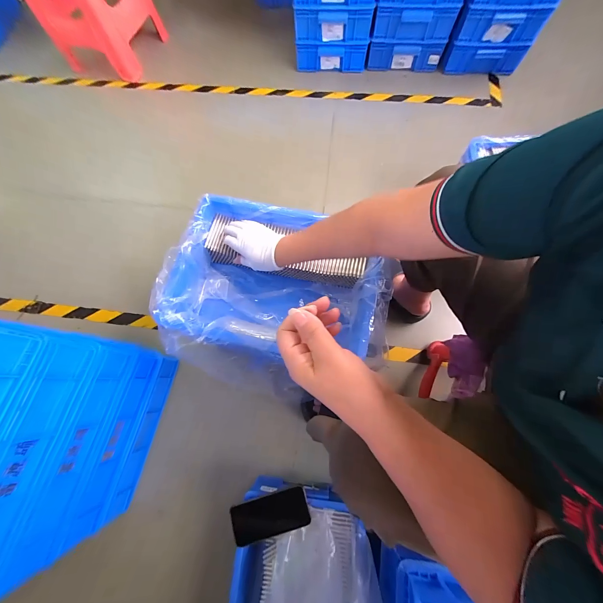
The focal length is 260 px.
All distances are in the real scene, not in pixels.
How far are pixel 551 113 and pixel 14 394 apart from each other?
2.410m

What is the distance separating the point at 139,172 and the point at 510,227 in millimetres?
1044

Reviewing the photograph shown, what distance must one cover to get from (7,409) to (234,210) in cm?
49.2

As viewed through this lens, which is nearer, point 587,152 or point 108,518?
point 587,152

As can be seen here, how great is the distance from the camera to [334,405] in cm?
22.2

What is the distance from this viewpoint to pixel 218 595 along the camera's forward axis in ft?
1.732

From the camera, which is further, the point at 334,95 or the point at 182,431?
the point at 334,95

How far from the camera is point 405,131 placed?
111.9 cm

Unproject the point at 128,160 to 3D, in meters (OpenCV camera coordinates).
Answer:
(-0.574, -0.467, 0.861)

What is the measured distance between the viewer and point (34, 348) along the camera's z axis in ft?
1.237

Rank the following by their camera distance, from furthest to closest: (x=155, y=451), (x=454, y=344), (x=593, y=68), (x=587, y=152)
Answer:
(x=593, y=68) → (x=155, y=451) → (x=454, y=344) → (x=587, y=152)

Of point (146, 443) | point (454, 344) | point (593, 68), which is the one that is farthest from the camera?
point (593, 68)

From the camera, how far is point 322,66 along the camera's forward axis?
1.075 metres

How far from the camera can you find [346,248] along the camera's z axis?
42.3cm

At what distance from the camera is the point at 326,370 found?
21.8 cm

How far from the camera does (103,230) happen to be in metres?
0.930

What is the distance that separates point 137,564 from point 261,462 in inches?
13.43

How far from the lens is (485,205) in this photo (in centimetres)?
23.7

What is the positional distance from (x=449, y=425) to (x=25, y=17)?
225.4cm

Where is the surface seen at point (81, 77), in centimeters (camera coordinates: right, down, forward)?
(-94.4, -96.1, 111.4)

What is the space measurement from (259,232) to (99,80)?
124.1 centimetres

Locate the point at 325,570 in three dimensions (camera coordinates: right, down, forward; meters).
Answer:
(0.047, 0.521, 0.503)

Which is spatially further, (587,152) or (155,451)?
(155,451)
